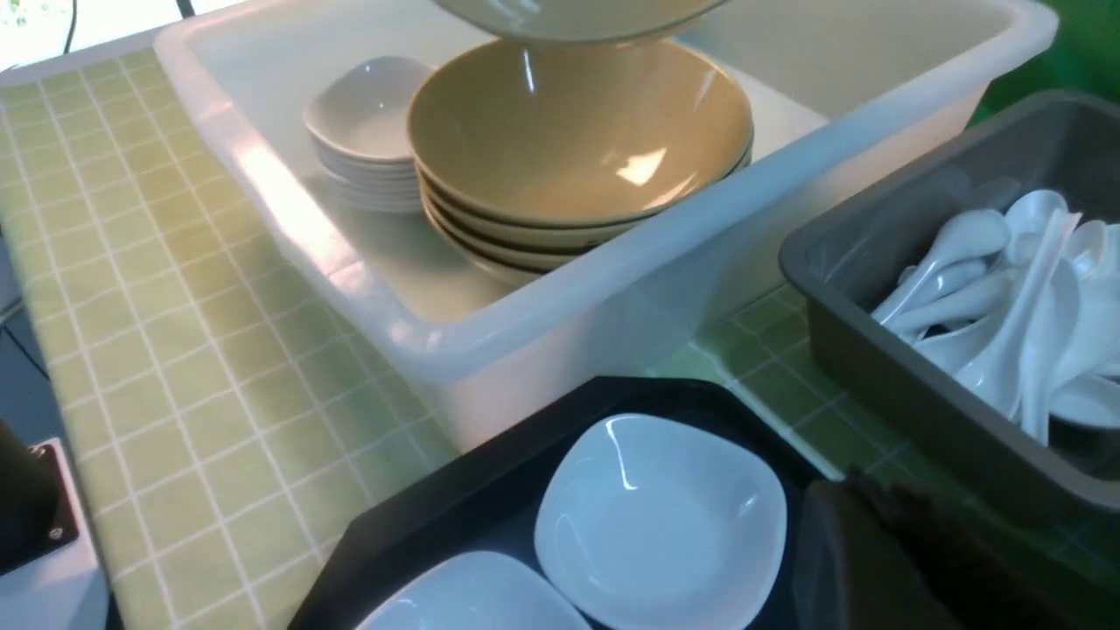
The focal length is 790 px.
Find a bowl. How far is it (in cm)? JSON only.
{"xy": [659, 536], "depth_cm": 44.3}
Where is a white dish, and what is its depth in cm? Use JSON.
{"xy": [355, 115], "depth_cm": 65.0}
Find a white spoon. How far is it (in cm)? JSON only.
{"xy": [974, 234], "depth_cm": 53.2}
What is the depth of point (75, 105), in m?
0.836
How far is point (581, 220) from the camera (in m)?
0.444
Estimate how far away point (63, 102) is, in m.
0.843
